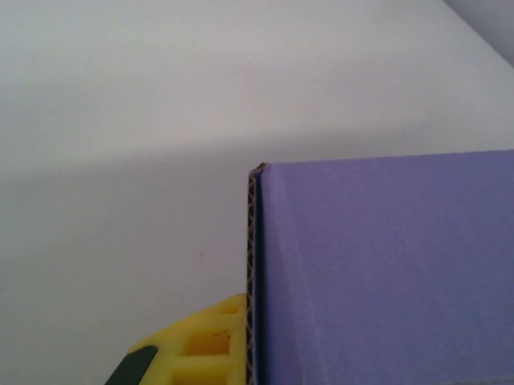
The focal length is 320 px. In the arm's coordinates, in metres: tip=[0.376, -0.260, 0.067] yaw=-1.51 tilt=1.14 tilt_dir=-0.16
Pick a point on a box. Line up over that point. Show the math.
Box: pixel (381, 257)
Going straight down, the gripper lands at: (261, 309)
Error right in the picture ≈ 0.004 m
Error up in the picture ≈ -0.001 m
Picture right, in the arm's axes = (cos(yaw), sin(yaw)) = (cos(-1.51), sin(-1.51)) = (0.061, -0.998)
Picture up, in the arm's axes = (-sin(yaw), cos(yaw)) = (0.998, 0.061)
Move = error right * picture right + error up * picture up = 0.004 * (0.061, -0.998) + (-0.001) * (0.998, 0.061) = (-0.001, -0.004) m
Goal = tip + move = (0.376, -0.260) + (-0.001, -0.004) = (0.375, -0.264) m
Distance to move = sqrt((-0.001)^2 + (-0.004)^2) = 0.004 m
Already lined up (within 0.02 m)? 0.004 < 0.02, so yes
